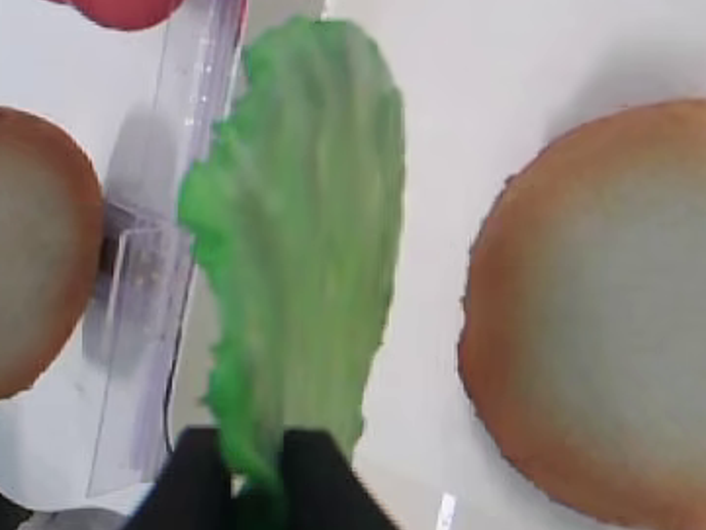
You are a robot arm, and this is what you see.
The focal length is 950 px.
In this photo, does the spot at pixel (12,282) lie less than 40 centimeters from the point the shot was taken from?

yep

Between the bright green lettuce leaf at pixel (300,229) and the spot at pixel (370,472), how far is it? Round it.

approximately 16 centimeters

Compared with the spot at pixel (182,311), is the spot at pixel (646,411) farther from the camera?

nope

